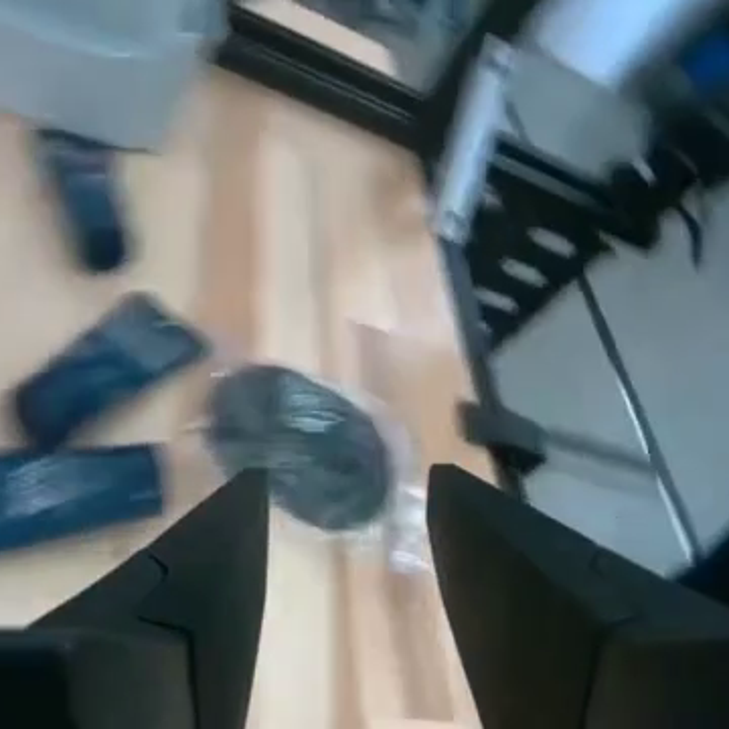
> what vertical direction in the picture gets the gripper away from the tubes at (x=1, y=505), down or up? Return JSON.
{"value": "up"}
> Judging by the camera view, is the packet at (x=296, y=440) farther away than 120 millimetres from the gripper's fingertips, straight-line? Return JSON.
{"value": true}
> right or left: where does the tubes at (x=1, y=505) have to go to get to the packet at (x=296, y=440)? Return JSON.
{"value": "right"}
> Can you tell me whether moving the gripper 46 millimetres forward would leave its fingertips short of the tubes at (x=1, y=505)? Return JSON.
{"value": true}
